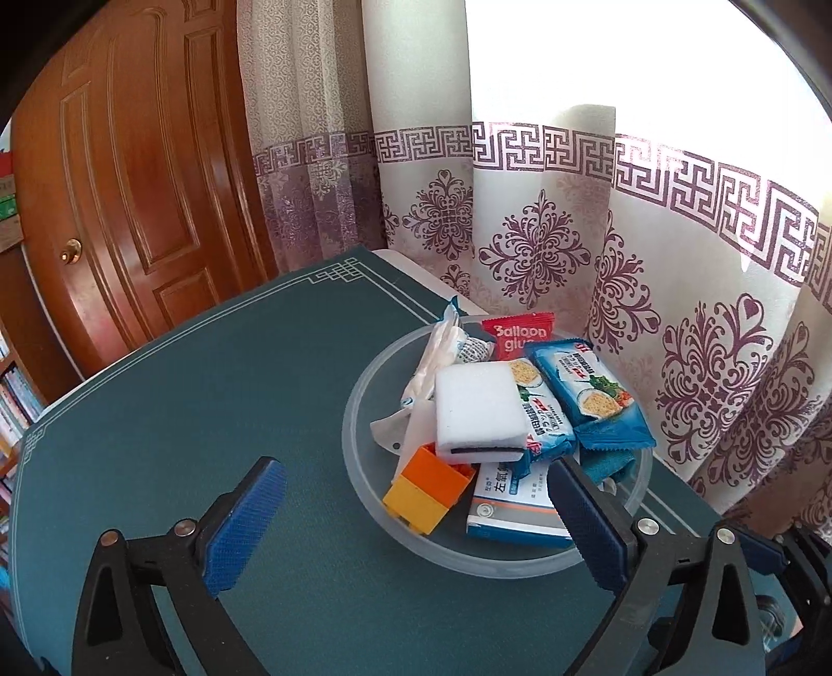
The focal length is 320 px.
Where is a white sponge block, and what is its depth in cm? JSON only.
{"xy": [481, 412], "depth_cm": 15.5}
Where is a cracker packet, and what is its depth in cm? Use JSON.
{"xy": [605, 416], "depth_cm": 16.5}
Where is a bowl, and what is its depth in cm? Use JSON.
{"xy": [371, 466], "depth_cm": 19.5}
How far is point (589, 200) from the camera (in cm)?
27.2
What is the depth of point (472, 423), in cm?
15.1
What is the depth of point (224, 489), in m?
0.212
